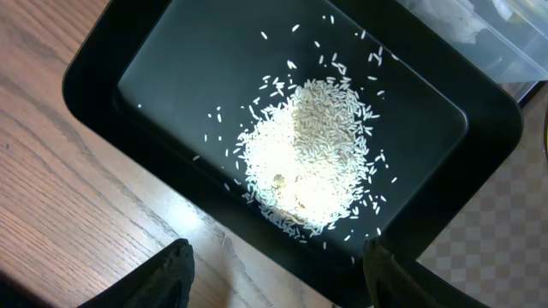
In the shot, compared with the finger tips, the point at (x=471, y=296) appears lower.
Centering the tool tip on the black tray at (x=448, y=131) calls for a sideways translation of 13.9 cm right.
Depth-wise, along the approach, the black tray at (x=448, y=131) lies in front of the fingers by 13.8 cm.
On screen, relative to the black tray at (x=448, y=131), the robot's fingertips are lower.
